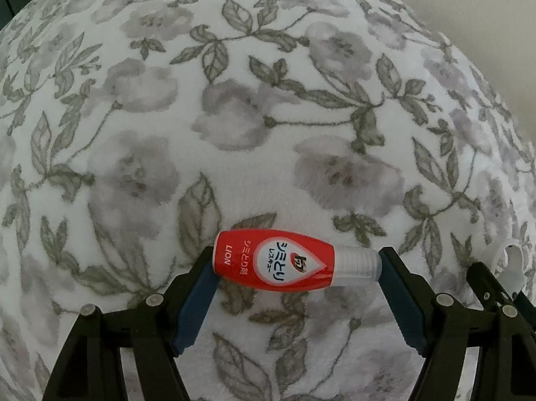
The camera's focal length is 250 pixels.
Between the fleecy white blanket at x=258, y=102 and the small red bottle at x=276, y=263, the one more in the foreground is the small red bottle.
